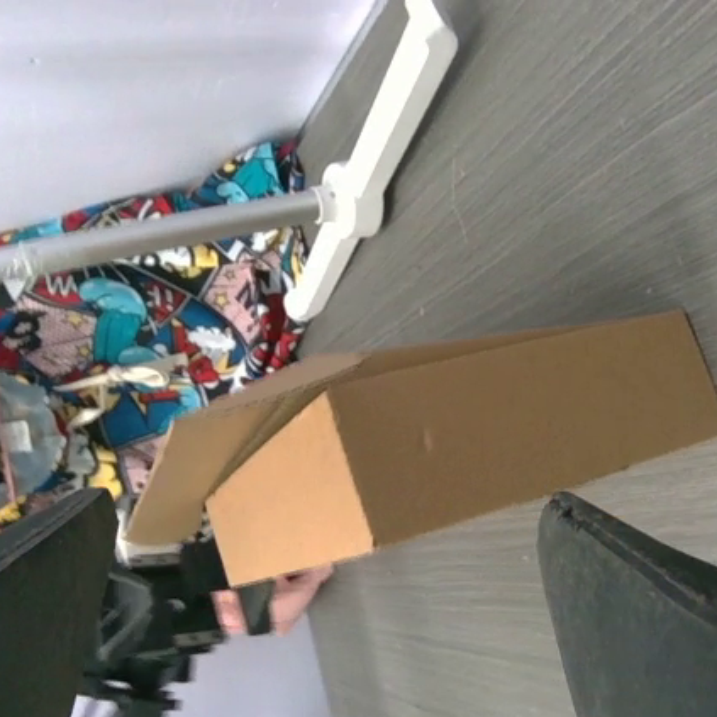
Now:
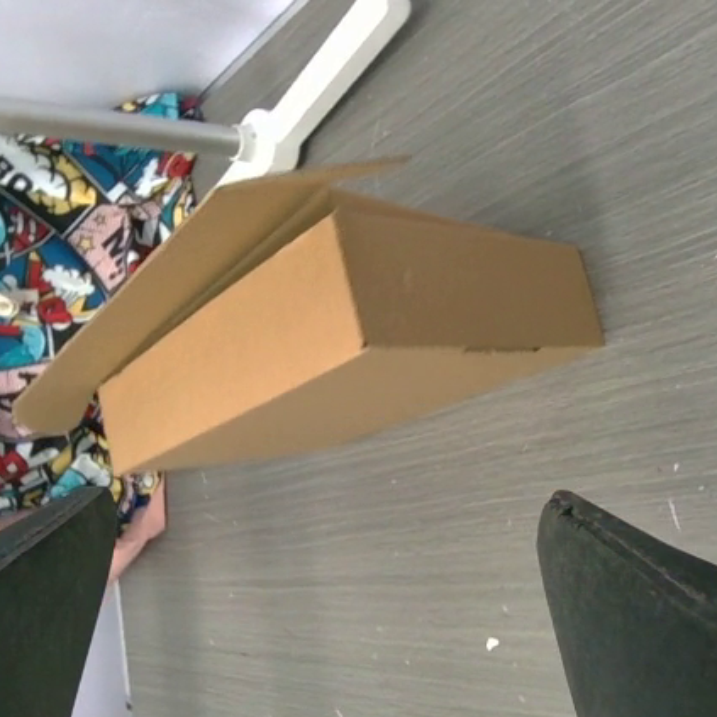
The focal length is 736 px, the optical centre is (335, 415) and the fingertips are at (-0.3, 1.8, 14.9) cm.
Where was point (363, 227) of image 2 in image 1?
[366, 395]
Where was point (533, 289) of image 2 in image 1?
[615, 391]
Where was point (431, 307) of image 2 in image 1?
[464, 467]
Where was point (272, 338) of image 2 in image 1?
[305, 505]
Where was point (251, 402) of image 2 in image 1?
[307, 560]
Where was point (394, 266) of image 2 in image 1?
[409, 429]
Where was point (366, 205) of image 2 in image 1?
[370, 368]
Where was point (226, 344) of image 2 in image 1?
[275, 499]
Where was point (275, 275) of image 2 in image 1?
[294, 445]
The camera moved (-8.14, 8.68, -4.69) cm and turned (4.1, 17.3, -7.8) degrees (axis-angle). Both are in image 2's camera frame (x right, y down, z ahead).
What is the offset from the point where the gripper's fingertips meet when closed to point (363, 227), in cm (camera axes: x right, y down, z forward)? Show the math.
Match in image 1: (366, 395)
Lens distortion: small
Corrected for the turn = (366, 395) rotated by (-4.1, -17.3, 7.8) degrees = (139, 437)
Shift in x = 139 - 363 = -224 px
Pixels from centre = 139 - 335 = -196 px
Depth = (focal length · move right - pixels from centre · move ahead) / shift = (736 · (-8.14) - (-196) · (-4.69)) / (-224) = (-5991.04 - 919.24) / (-224) = -6910.28 / (-224) = 30.8 cm
Right of the camera = (x - centre x) · depth / focal length = (363 - 335) · 30.8 / 736 = 1.2 cm
Down from the camera = (y - centre y) · depth / focal length = (227 - 415) · 30.8 / 736 = -7.9 cm
From the fingertips = (right, down, depth) - fingertips = (1.2, -7.9, 30.8) - (-0.3, 1.8, 14.9) = (1.5, -9.7, 15.9) cm
Would closing now pinch that exact spot? no
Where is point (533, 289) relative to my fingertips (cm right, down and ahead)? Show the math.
Match in image 1: (615, 391)
Lens distortion: small
Corrected for the turn = (615, 391) rotated by (-4.1, -17.3, 7.8) degrees = (378, 465)
Shift in y = 465 - 289 = 176 px
Pixels from centre = 465 - 415 = 50 px
Depth = (focal length · move down - pixels from centre · move ahead) / shift = (736 · 8.68 - 50 · (-4.69)) / 176 = (6388.48 - (-234.5)) / 176 = 6622.98 / 176 = 37.6 cm
Right of the camera = (x - centre x) · depth / focal length = (533 - 335) · 37.6 / 736 = 10.1 cm
Down from the camera = (y - centre y) · depth / focal length = (289 - 415) · 37.6 / 736 = -6.4 cm
From the fingertips = (right, down, depth) - fingertips = (10.1, -6.4, 37.6) - (-0.3, 1.8, 14.9) = (10.4, -8.2, 22.7) cm
Would closing now pinch that exact spot? no
